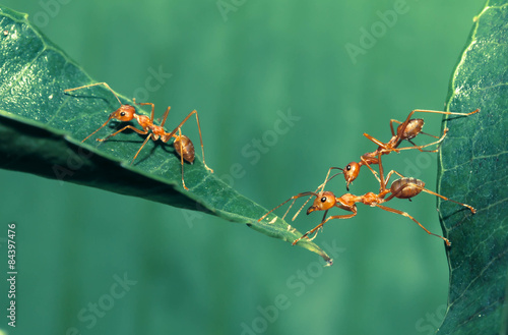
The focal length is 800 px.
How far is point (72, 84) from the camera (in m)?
0.035
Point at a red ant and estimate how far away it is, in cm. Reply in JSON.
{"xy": [368, 198], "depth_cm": 5.4}
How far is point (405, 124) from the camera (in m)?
0.054
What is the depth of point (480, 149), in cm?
3.4
